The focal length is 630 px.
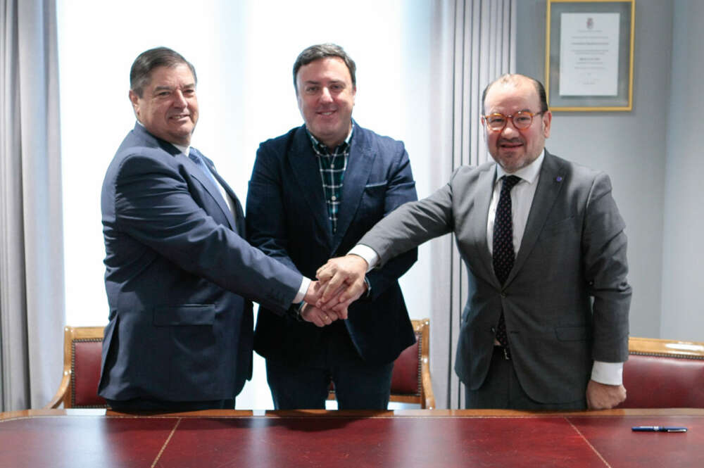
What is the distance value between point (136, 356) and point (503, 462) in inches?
40.6

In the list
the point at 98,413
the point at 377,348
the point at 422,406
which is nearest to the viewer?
the point at 98,413

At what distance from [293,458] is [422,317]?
2261 millimetres

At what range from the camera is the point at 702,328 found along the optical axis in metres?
3.10

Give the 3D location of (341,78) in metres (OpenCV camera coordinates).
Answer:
(-0.03, -0.51, 2.07)

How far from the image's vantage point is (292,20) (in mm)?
3535

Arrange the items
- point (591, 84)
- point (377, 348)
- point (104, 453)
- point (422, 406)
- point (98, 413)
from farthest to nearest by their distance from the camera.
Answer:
point (591, 84), point (422, 406), point (377, 348), point (98, 413), point (104, 453)

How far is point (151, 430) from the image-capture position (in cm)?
155

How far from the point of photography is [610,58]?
11.1 feet

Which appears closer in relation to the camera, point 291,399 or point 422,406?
point 291,399

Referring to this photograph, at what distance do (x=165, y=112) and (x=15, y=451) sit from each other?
104 centimetres

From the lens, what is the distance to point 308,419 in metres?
1.63

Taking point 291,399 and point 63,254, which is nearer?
point 291,399

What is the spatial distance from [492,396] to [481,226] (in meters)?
0.52

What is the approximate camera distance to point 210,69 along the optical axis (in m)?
3.55

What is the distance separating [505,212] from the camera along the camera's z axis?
193 centimetres

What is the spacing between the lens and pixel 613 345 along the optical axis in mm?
1805

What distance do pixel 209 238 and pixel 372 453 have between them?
789 millimetres

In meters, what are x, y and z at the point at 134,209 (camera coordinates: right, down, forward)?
(-0.63, -0.07, 1.83)

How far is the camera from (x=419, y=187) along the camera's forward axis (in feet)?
11.5

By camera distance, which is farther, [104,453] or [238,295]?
[238,295]

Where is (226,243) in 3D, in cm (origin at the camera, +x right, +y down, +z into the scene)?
(-37, 3, 186)

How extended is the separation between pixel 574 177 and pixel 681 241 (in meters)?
1.78
